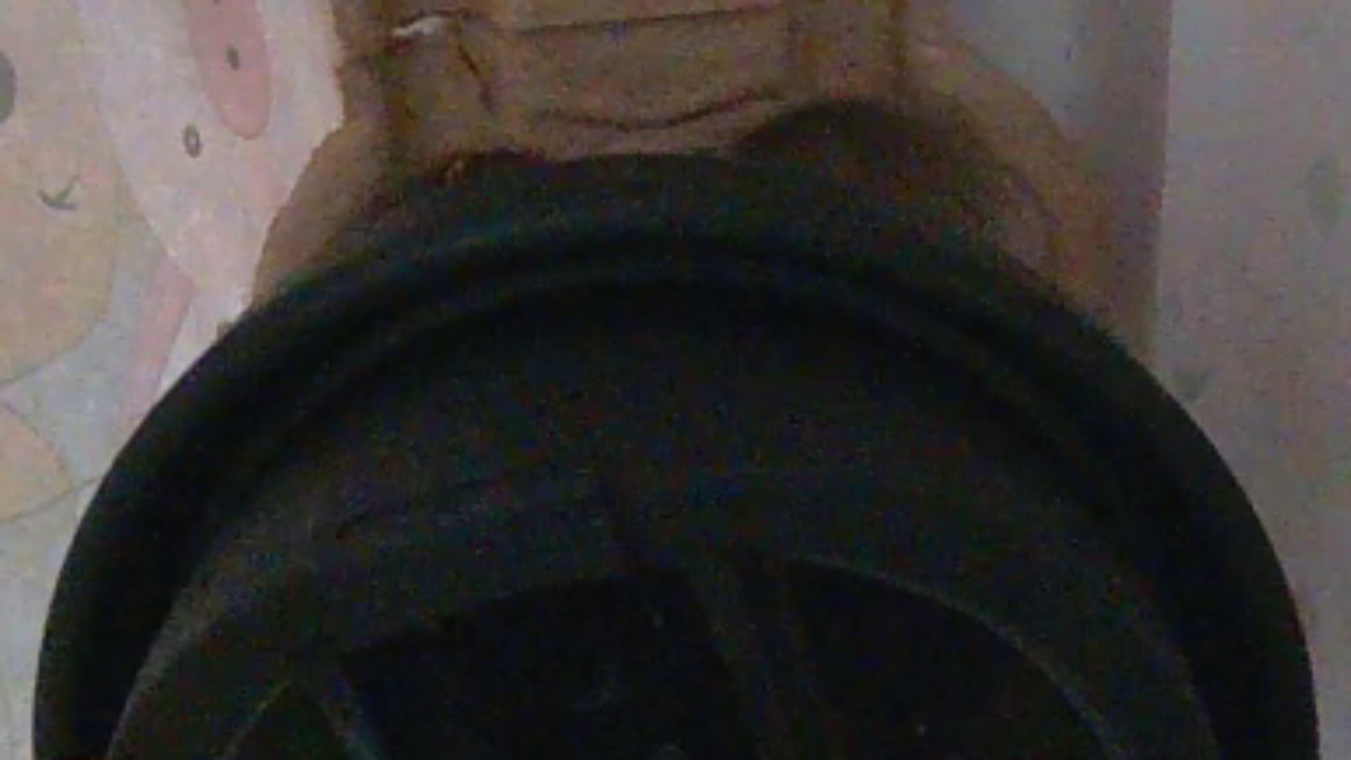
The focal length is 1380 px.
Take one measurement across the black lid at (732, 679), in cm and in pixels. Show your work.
True size ~ 8.5 cm
Edges: (43, 679), (1307, 679)
Apparent size = 1307 - 43 = 1264 px
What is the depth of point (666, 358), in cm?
8.2
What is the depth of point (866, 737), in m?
0.08
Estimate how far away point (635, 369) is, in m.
0.08
